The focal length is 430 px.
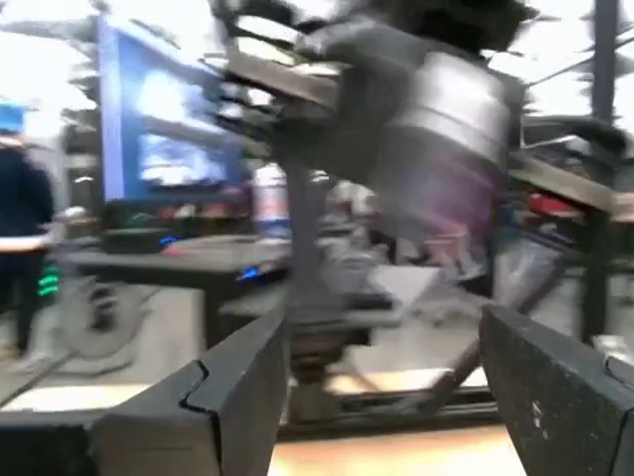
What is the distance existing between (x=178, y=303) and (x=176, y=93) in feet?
11.291

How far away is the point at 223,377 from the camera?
0.227 feet

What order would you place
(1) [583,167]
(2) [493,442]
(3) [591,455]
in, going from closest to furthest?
(3) [591,455] → (1) [583,167] → (2) [493,442]

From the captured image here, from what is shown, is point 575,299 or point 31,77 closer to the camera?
point 575,299

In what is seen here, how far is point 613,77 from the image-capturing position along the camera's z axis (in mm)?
477

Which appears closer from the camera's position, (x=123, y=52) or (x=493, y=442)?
(x=493, y=442)

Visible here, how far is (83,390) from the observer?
0.599m

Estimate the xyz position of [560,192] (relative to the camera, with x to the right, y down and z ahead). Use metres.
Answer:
(0.105, -0.020, 0.177)

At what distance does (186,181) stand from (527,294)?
972 mm

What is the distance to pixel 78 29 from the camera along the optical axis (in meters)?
4.474

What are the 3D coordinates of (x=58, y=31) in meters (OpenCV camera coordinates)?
(-2.599, -2.087, 4.460)

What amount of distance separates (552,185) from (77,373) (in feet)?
10.590

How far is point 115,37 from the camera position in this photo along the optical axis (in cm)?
93.1

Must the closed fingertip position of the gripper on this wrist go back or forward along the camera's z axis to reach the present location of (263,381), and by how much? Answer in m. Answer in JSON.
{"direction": "back", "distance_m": 0.027}

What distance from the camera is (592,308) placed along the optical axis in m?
0.507

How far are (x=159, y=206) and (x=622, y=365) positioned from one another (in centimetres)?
113.4

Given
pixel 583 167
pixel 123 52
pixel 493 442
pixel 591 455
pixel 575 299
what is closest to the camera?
pixel 591 455

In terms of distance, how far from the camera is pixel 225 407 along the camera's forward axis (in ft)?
0.207

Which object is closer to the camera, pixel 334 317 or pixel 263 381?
pixel 263 381

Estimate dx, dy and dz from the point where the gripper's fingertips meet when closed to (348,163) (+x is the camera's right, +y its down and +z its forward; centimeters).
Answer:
(-0.5, -4.8, 4.9)

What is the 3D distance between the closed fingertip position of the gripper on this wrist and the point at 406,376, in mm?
560

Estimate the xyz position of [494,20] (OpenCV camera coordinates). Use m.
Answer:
(0.081, -0.098, 0.188)

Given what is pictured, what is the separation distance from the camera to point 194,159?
125.3 cm

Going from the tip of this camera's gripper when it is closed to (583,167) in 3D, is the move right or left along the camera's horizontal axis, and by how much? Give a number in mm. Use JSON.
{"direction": "right", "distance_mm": 100}

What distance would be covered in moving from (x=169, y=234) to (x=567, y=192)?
3.280 ft

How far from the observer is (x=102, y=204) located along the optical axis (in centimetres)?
95.9

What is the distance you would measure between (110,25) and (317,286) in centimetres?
78.7
